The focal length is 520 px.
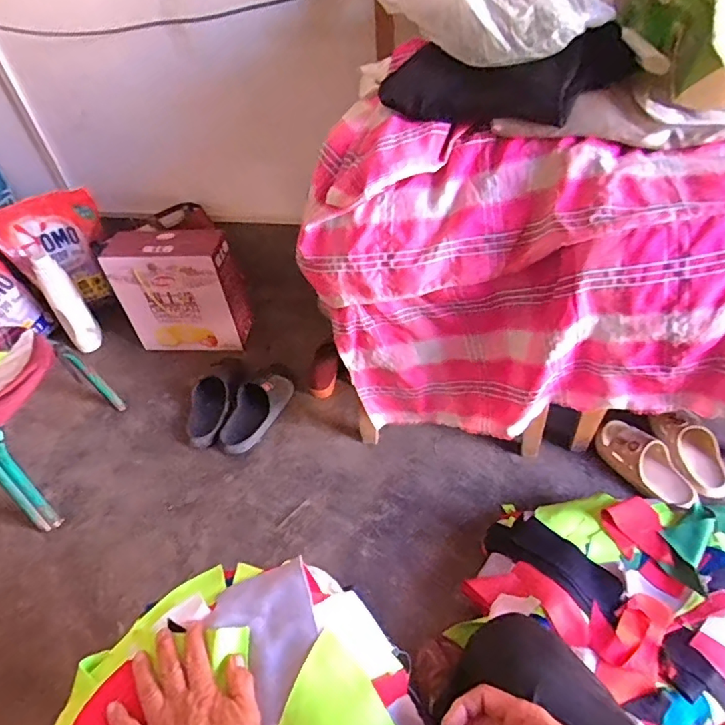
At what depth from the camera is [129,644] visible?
50.1 centimetres

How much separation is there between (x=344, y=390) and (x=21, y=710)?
2.714 ft

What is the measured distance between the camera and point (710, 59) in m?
0.633

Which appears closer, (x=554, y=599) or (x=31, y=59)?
(x=554, y=599)

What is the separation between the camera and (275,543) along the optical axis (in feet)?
3.475

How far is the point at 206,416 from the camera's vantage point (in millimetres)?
1237

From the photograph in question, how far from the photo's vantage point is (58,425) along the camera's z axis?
129.3 cm

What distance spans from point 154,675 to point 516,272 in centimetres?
66.8

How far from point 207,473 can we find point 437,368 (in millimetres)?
582

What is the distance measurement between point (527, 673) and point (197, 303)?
110.6cm

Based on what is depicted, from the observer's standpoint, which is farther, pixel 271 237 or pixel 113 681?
pixel 271 237

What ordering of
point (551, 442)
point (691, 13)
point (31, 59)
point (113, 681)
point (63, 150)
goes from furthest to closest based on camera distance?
point (63, 150) → point (31, 59) → point (551, 442) → point (691, 13) → point (113, 681)

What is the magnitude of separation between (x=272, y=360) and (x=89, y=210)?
63.3cm

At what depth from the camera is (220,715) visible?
0.431m

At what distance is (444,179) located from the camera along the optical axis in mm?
787

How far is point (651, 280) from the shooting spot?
675 mm

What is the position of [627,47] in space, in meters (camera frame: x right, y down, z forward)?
(0.392, -0.465, 0.769)

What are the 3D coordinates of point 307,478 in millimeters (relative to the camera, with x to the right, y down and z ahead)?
(-120, 253, 1139)

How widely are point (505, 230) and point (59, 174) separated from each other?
1.299 metres

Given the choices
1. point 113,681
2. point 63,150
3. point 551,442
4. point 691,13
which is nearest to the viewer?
point 113,681

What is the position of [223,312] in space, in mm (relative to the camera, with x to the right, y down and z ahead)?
(-357, -129, 1335)

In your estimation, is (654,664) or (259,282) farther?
(259,282)

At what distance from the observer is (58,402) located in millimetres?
1340
